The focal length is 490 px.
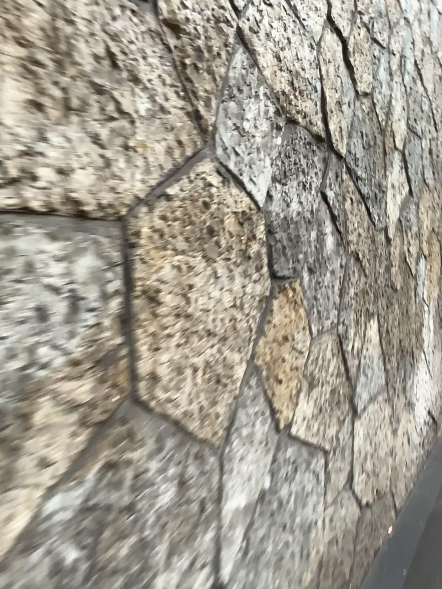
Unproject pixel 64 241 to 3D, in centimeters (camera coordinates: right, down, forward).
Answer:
(-24, -7, 74)

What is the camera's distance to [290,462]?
1.46 metres

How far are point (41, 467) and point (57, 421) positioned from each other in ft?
0.22

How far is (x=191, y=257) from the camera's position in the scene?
1.02 metres

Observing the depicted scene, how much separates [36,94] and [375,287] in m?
1.71

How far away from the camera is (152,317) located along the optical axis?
92cm

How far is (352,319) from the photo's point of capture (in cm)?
189

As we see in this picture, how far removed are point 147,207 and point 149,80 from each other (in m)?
0.24

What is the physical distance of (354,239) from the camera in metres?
1.91

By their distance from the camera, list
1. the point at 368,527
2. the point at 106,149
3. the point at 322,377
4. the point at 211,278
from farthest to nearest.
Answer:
1. the point at 368,527
2. the point at 322,377
3. the point at 211,278
4. the point at 106,149

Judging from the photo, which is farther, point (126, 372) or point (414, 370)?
point (414, 370)

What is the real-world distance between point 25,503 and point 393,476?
88.1 inches

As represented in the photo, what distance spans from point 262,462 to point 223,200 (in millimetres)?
704

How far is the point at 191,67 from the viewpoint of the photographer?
1018mm

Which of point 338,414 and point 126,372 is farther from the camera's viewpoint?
point 338,414

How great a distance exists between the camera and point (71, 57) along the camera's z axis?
2.50 ft

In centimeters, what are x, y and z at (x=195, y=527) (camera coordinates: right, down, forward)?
(-5, 51, 104)

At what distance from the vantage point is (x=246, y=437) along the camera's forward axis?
1.24m

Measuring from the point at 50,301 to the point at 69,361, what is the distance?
10 cm

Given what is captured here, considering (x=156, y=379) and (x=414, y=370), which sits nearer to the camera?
(x=156, y=379)

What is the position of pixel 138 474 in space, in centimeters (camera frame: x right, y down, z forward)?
(-15, 34, 90)

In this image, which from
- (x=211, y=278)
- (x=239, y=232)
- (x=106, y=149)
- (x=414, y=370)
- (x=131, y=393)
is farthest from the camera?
(x=414, y=370)

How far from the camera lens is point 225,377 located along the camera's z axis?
1149 mm
